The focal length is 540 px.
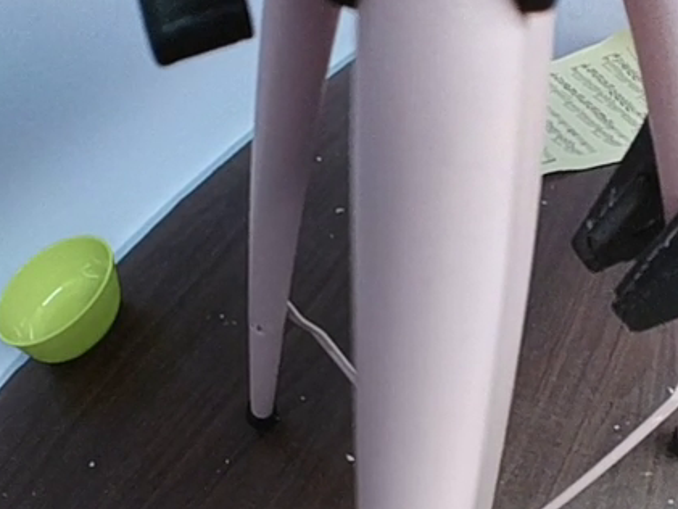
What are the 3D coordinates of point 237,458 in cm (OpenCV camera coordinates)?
(-6.4, 12.3, 31.1)

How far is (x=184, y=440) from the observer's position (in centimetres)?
32.7

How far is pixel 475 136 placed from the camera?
0.127 feet

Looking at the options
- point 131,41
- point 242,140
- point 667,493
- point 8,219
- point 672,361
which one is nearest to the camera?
point 667,493

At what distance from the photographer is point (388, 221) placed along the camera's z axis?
0.042 m

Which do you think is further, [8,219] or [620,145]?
[620,145]

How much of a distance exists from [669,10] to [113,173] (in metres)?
0.489

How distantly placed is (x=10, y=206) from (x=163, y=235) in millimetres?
144

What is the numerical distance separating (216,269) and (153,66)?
215 millimetres

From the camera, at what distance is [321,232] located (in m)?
0.445

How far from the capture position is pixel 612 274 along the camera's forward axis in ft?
1.187

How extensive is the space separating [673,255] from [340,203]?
383 mm

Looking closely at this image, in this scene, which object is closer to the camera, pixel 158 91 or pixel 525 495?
pixel 525 495

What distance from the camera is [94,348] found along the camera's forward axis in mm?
400

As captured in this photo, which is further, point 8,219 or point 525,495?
point 8,219

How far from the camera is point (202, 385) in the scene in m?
0.356

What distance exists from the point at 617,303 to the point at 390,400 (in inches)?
3.16

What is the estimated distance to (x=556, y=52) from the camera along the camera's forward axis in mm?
637

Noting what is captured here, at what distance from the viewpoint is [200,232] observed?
47.7 cm

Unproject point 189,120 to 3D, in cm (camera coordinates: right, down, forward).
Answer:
(-15.6, -14.1, 54.1)

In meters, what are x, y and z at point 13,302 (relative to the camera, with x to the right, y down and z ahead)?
(-0.273, 0.032, 0.398)

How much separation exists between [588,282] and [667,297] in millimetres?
282

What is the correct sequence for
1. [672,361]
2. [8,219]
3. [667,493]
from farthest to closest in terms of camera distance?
[8,219] → [672,361] → [667,493]
